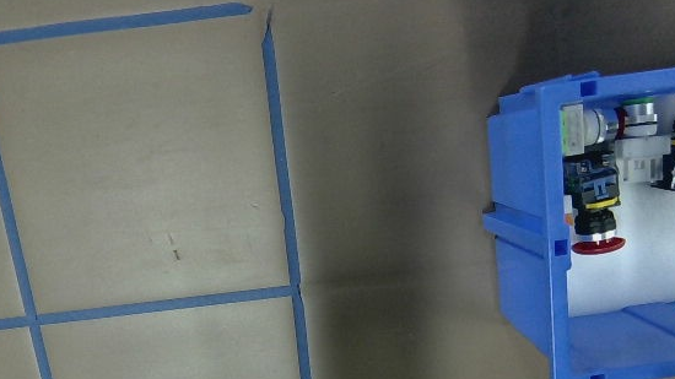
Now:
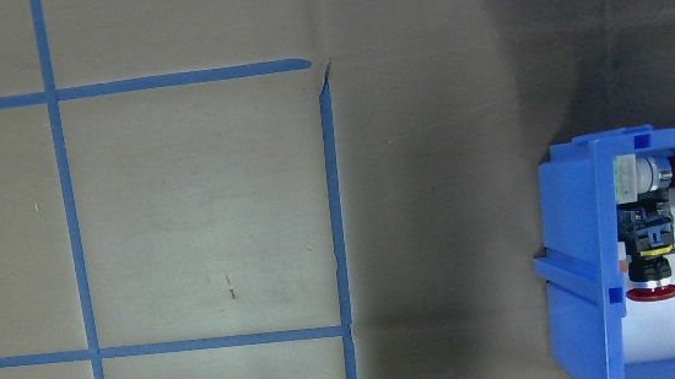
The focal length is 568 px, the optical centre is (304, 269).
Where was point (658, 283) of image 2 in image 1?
[603, 236]
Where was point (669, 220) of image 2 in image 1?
[614, 172]
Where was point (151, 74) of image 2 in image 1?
[79, 18]
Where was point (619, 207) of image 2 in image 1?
[565, 160]
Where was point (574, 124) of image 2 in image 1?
[524, 75]
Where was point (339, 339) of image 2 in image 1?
[288, 299]
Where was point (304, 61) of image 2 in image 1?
[245, 6]
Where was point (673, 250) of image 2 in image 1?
[617, 203]
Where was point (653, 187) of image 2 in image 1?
[600, 139]
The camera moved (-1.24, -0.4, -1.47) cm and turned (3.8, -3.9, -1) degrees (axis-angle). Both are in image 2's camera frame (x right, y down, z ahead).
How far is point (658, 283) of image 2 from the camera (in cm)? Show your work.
In image 1: (603, 236)
Lens distortion: small
With the camera's turn undone = (603, 236) rotated by (-3.8, 3.9, 1) degrees = (654, 279)
Parallax in x = 654 - 658 = -4 px, too small to triangulate
Depth ≈ 45.5 cm
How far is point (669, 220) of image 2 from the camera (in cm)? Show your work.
In image 1: (614, 172)
Lens distortion: small
With the camera's turn undone = (614, 172) rotated by (-3.8, 3.9, 1) degrees = (664, 213)
Parallax in y = 213 - 220 = -7 px, too small to triangulate
Depth ≈ 43.1 cm
